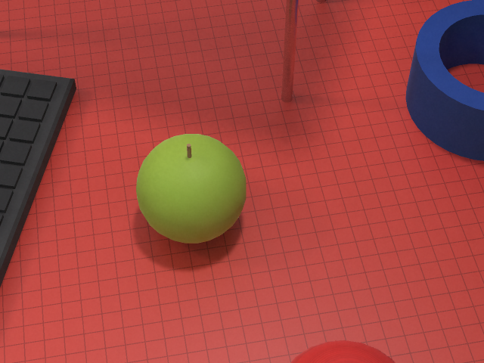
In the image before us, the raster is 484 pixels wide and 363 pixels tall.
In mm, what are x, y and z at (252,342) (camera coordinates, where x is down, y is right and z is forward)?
(93, 6, 547)

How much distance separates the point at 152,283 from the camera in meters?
0.571

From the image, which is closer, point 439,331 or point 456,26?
point 439,331

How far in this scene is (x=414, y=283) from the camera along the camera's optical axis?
0.571 m

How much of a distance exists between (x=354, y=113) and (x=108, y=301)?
21.9 centimetres

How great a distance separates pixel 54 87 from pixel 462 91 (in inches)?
10.79

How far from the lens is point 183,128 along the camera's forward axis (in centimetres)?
64.7

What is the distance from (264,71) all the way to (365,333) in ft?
0.720

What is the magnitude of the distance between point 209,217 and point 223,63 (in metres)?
0.173

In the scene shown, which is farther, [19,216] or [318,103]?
[318,103]

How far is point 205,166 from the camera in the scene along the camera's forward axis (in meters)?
0.549

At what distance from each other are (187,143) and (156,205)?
42mm

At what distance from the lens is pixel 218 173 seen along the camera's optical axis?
0.550 meters

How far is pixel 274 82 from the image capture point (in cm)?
67.3

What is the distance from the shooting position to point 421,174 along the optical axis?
2.043 ft

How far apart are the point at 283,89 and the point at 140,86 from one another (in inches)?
4.07

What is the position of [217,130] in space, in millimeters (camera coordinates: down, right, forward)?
(-35, -17, 646)

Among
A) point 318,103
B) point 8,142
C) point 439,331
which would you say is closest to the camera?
point 439,331

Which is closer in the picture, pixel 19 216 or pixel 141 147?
pixel 19 216

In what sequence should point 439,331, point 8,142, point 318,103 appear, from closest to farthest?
point 439,331 < point 8,142 < point 318,103

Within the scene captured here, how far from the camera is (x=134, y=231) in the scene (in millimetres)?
594

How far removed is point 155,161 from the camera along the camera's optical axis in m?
0.556

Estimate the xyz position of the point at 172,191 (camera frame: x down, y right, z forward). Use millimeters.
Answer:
(6, -40, 544)
